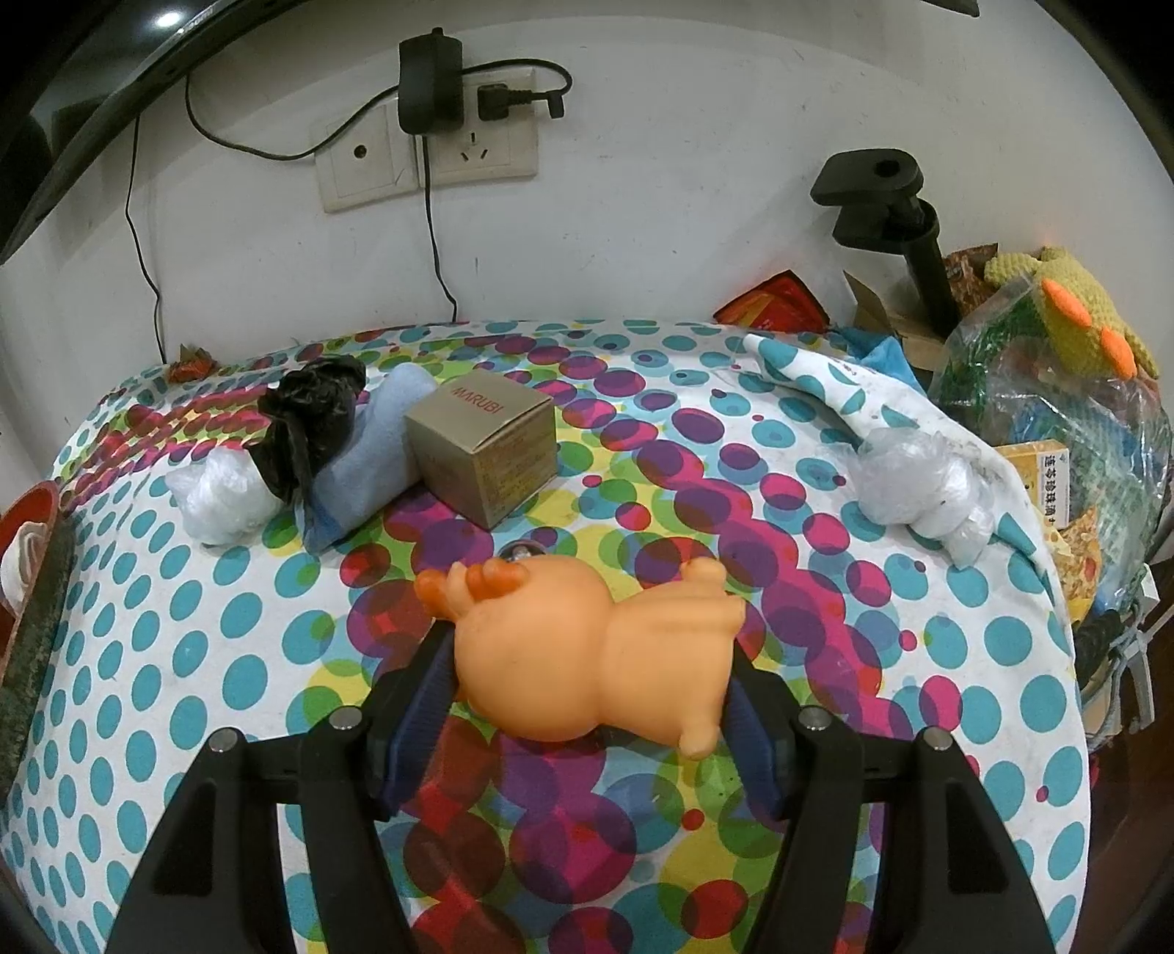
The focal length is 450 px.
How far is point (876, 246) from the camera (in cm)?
21.4
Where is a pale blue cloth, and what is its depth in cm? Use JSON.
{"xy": [373, 468], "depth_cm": 17.5}
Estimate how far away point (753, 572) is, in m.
0.161
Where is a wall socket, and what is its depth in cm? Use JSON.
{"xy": [368, 164], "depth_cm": 22.9}
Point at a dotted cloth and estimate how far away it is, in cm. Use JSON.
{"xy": [698, 439], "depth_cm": 21.8}
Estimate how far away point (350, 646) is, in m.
0.144
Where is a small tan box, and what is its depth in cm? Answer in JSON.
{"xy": [483, 432], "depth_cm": 15.5}
